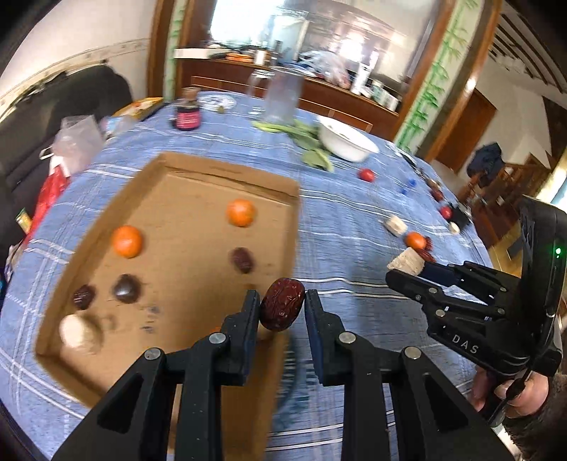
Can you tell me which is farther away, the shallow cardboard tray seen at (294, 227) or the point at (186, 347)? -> shallow cardboard tray seen at (294, 227)
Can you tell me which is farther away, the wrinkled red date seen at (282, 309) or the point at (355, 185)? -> point at (355, 185)
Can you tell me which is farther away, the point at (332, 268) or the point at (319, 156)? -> point at (319, 156)
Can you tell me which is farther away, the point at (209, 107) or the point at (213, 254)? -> point at (209, 107)
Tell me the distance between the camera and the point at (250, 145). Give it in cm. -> 38.2
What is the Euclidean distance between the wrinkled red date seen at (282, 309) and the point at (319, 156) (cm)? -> 36.7
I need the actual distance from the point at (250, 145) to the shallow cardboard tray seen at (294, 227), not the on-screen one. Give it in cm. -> 22.9
